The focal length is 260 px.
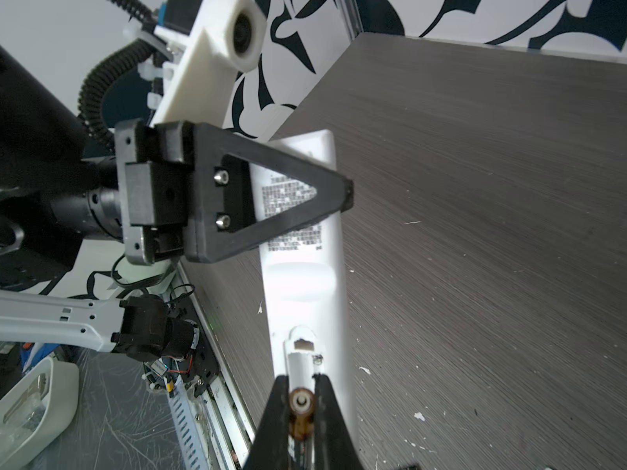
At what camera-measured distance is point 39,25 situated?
444 millimetres

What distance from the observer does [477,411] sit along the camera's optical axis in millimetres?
293

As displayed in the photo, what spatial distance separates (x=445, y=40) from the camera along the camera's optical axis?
0.57 meters

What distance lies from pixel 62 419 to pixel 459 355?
0.79 meters

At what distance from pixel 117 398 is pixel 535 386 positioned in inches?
27.79

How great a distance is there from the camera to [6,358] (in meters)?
0.83

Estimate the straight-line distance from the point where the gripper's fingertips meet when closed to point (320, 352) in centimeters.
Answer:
5.4

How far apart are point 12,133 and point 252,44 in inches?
5.19

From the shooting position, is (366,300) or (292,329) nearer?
(292,329)

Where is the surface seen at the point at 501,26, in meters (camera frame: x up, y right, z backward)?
(0.348, 0.333, -0.489)

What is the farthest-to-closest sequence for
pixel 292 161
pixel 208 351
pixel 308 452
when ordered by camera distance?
pixel 208 351 > pixel 292 161 > pixel 308 452

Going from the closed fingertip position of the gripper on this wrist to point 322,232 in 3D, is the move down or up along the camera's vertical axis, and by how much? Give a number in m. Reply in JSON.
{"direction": "up", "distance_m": 0.053}

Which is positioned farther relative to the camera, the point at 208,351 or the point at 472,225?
the point at 208,351

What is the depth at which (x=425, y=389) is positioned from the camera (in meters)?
0.32

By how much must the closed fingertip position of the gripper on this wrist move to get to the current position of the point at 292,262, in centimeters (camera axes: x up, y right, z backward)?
(3.7, -0.6, -5.1)

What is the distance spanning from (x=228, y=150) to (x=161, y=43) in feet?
0.26

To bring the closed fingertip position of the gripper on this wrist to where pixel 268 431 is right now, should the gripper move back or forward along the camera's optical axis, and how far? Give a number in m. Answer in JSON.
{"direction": "back", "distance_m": 0.028}

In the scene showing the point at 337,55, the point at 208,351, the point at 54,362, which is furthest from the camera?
the point at 337,55

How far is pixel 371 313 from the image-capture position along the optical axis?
0.39 m

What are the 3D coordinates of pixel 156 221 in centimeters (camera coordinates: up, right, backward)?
(0.6, -7.2, -11.8)

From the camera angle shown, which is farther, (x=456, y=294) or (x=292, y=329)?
(x=456, y=294)

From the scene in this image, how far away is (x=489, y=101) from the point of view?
0.45m

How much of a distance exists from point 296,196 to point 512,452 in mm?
331

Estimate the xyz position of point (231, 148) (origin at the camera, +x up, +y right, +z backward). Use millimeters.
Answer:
(40, -41, -128)

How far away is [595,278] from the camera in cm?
30.1

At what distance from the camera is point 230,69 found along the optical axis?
0.16 meters

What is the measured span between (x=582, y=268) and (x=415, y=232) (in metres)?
0.18
